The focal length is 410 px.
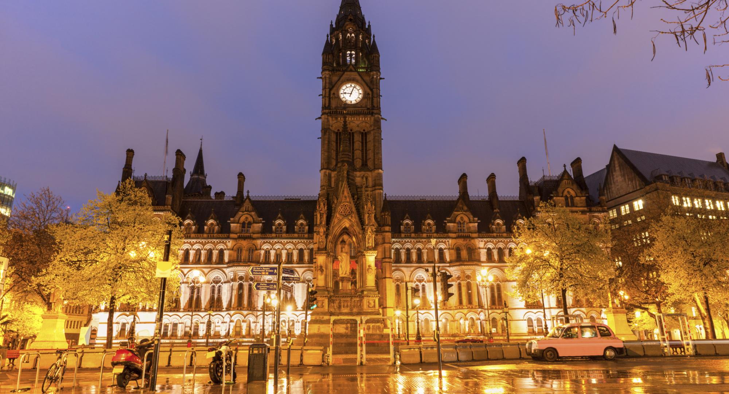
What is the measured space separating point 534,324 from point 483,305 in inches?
278

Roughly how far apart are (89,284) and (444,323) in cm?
4096

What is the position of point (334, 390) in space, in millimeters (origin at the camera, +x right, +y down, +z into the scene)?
(-982, 6227, 13070)

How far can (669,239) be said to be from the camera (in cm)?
3253

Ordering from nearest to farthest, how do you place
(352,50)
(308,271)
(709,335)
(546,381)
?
1. (546,381)
2. (709,335)
3. (308,271)
4. (352,50)

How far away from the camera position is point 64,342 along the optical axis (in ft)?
80.4

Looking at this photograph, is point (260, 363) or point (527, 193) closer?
point (260, 363)

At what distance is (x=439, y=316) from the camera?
2133 inches

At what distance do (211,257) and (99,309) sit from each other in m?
14.8

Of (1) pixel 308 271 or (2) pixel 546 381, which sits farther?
(1) pixel 308 271

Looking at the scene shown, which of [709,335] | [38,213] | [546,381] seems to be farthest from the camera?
[38,213]

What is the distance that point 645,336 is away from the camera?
168ft

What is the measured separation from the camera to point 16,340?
44969mm

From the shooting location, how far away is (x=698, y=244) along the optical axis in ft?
102

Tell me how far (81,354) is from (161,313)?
12113 mm

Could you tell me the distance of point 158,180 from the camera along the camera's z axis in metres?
61.7

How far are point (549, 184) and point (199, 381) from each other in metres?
60.3

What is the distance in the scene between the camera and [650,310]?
135 feet

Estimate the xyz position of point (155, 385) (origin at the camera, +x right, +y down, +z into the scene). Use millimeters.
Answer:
(-6635, 5964, 12859)

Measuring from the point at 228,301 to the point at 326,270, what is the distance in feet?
60.7

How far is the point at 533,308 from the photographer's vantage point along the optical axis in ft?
177

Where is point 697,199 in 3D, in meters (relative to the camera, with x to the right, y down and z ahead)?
(42.84, 0.26, 52.12)

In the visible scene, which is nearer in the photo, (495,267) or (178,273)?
(178,273)
